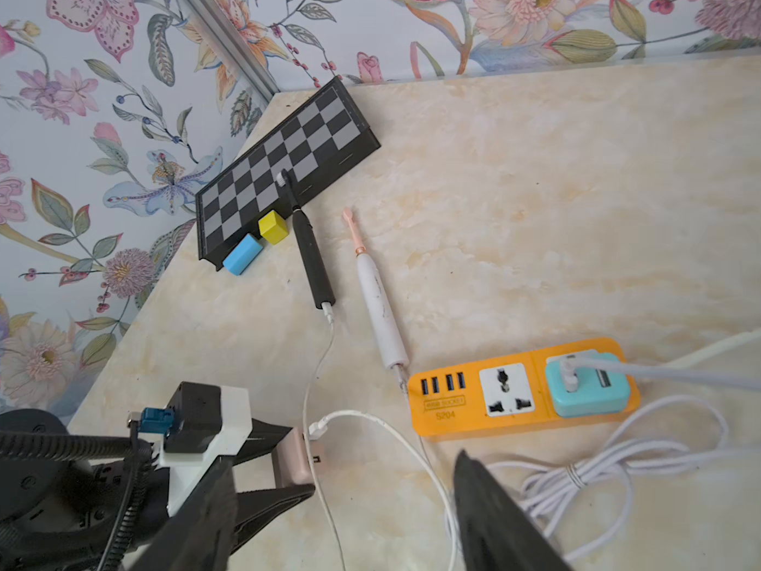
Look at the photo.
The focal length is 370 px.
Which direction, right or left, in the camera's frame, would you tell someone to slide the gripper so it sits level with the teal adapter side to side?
right
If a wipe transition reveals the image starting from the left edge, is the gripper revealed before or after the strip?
before
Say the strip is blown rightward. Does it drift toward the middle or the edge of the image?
the edge
